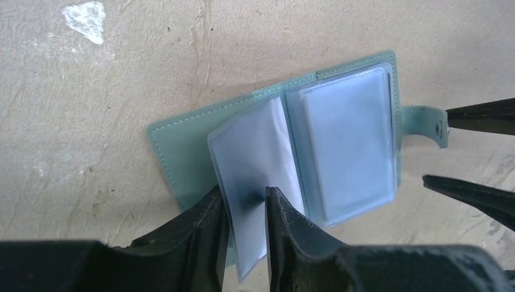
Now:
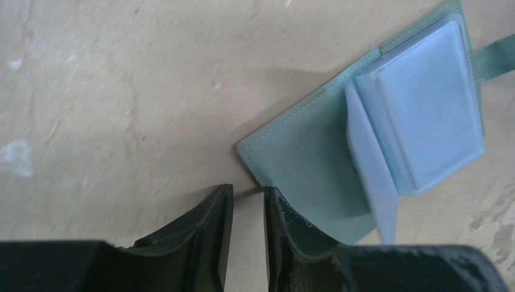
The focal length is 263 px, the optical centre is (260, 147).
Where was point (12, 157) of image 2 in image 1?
[85, 19]
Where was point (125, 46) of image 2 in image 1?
out of view
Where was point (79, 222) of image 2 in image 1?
[134, 107]
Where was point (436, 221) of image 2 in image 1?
hidden
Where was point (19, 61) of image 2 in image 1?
out of view
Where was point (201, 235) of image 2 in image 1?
on the gripper
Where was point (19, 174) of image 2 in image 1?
[88, 40]
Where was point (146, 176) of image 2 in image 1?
[206, 71]
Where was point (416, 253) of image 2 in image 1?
on the gripper
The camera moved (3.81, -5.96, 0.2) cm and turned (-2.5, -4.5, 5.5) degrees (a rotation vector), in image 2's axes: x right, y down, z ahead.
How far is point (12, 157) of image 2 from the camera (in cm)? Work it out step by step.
Match in image 1: (85, 19)
Lens distortion: small
With the camera's turn undone = (85, 19) rotated by (2.5, 4.5, -5.5) degrees = (99, 27)
Shift in y = 27 - 157 = -130 px
Pixels from centre = 27 - 147 = -120 px
Depth = (focal length * move down - pixels from centre * move ahead) / shift = (263 * (-5.96) - (-120) * 0.2) / (-130) = (-1567.48 - (-24)) / (-130) = -1543.48 / (-130) = 11.9 cm
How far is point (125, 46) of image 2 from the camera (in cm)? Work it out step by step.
Match in image 1: out of view, so can't triangulate
Depth by eye: about 11.8 cm
